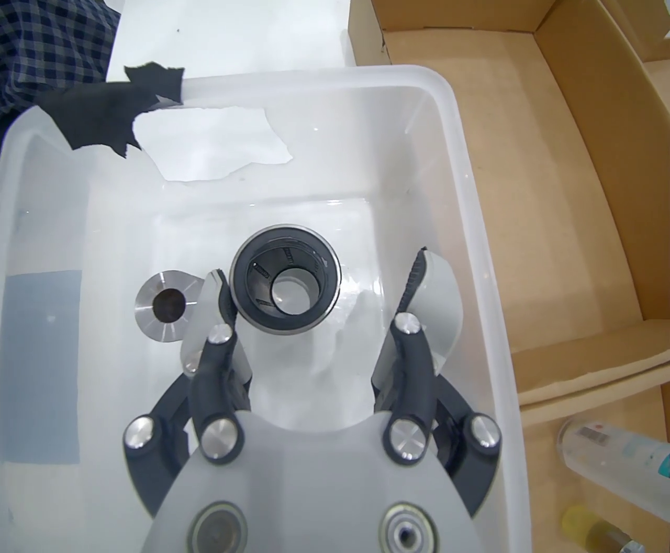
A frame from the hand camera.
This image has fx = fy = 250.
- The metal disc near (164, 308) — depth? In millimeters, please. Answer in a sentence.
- The metal disc near (164, 308) lies at roughly 135 millimeters from the camera.
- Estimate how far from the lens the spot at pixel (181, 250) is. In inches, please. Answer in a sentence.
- The spot at pixel (181, 250) lies at roughly 7.4 inches from the camera.
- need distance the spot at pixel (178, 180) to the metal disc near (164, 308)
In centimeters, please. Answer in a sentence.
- distance from the spot at pixel (178, 180) to the metal disc near (164, 308) is roughly 8.2 centimeters
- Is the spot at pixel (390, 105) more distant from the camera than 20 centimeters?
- no
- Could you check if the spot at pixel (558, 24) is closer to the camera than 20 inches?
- yes
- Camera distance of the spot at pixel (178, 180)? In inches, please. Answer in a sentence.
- Looking through the camera, the spot at pixel (178, 180) is about 6.2 inches away.
